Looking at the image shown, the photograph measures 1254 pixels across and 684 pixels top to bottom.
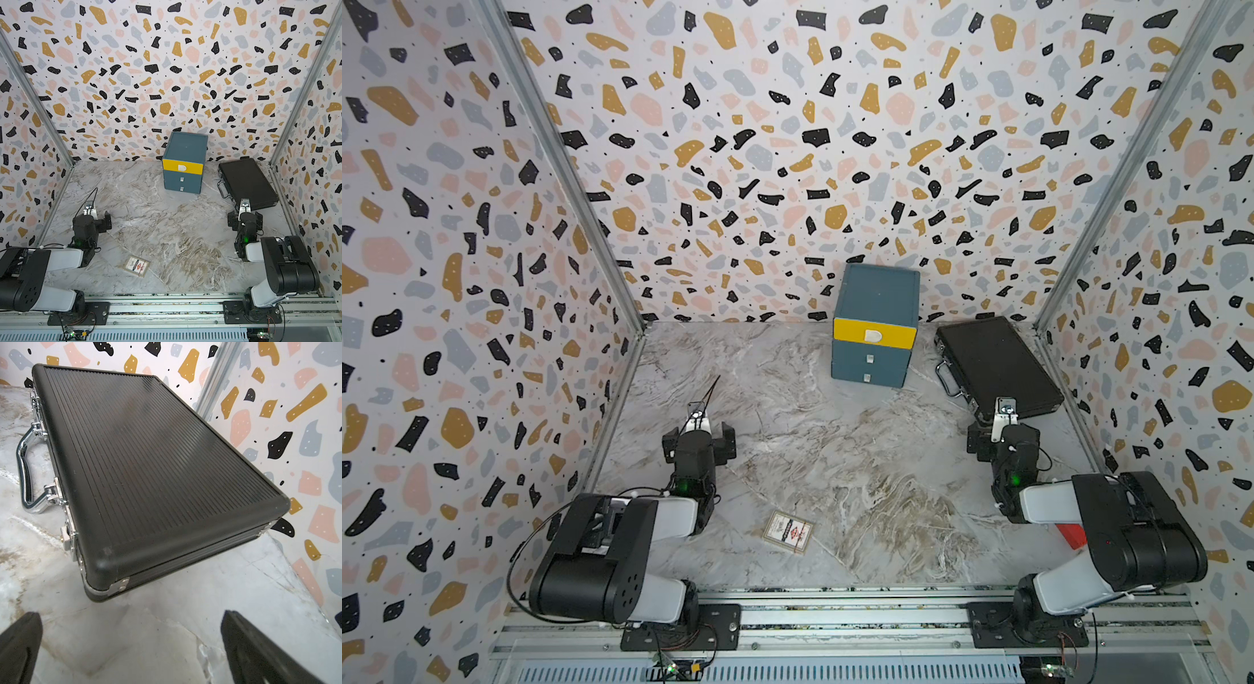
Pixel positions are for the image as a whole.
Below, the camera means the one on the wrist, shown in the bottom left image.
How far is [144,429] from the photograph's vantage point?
20.9cm

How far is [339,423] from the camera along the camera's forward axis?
0.28 m

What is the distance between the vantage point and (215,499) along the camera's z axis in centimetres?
17.4

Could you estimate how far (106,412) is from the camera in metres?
0.20

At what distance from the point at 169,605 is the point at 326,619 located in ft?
0.55

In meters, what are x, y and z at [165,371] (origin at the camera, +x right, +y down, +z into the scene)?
(-0.015, -0.276, 0.403)

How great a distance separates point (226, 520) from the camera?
0.16 metres

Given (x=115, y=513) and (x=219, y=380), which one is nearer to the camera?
(x=115, y=513)

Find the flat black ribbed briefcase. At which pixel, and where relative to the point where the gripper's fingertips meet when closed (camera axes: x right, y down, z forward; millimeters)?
(147,460), offset (-4, -95, 83)

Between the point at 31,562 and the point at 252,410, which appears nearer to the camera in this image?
the point at 31,562

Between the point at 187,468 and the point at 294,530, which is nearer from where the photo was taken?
the point at 187,468

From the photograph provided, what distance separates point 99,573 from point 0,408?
31.2cm

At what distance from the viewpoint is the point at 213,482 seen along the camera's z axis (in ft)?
0.62

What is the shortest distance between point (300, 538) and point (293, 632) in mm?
144

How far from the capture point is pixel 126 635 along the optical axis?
143 millimetres

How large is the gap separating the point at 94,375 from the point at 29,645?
0.30 metres

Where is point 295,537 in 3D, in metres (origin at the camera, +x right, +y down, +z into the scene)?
(0.173, 0.032, 0.317)

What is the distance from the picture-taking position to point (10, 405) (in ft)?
0.84
